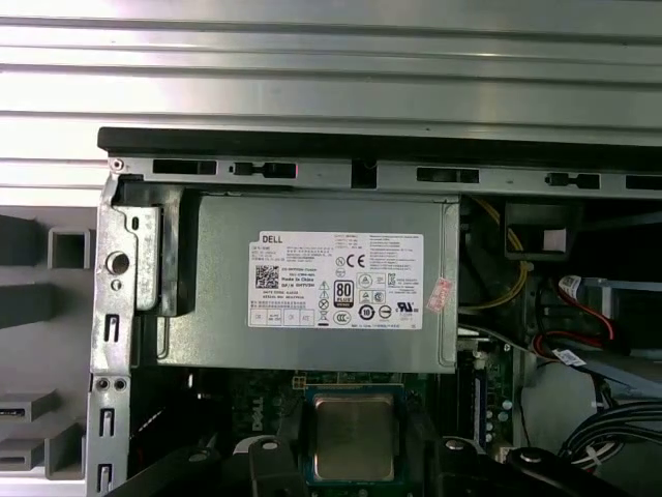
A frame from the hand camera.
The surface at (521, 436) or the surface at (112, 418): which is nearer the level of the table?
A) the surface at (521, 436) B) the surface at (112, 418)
A)
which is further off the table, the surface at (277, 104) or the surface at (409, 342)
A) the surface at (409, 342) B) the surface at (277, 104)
A)
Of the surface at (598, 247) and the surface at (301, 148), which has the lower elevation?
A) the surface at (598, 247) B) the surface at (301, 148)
A)
